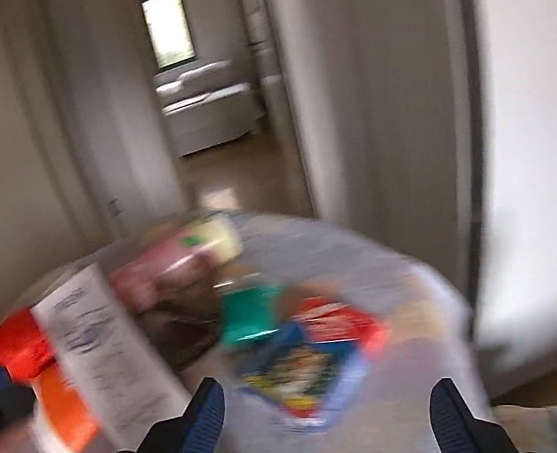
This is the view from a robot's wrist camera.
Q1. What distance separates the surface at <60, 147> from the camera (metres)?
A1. 1.141 m

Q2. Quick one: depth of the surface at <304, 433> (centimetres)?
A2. 20.1 cm

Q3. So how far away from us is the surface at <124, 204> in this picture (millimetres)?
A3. 2312 mm

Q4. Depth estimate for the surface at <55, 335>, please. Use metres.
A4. 0.207 m

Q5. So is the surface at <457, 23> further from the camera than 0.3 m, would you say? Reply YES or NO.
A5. YES

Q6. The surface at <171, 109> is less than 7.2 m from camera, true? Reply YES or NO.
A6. YES

